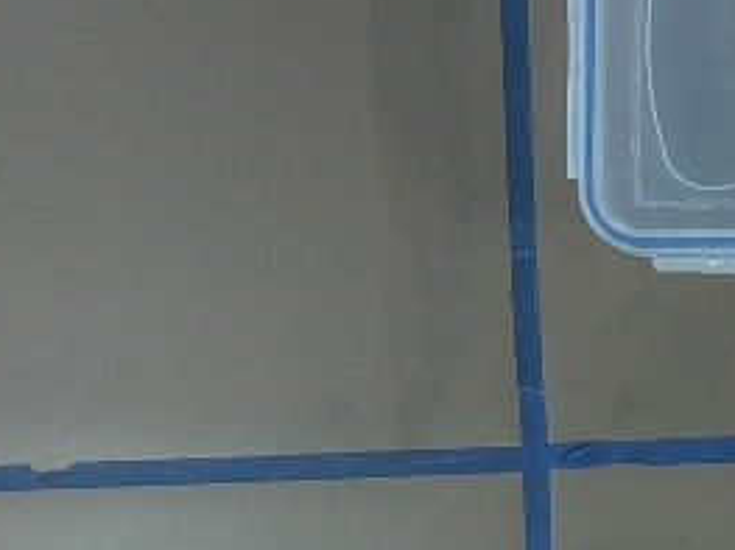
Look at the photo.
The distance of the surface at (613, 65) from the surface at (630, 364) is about 0.12 m.
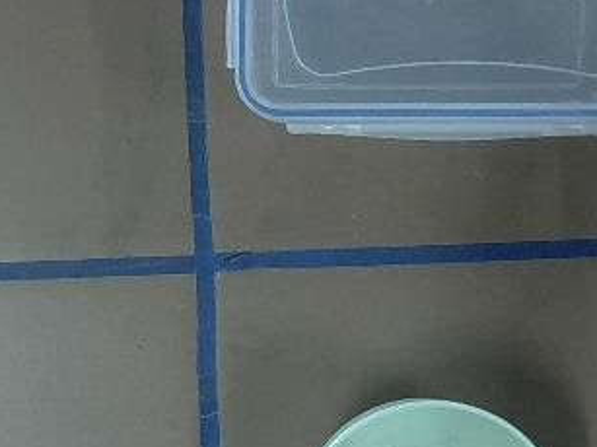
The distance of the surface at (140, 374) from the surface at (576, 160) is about 0.26 m.
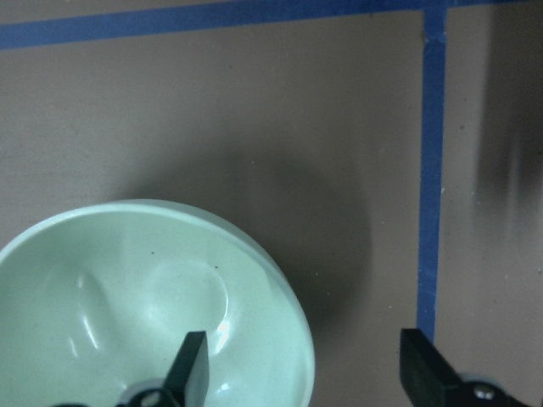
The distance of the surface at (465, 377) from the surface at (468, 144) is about 0.13 m.
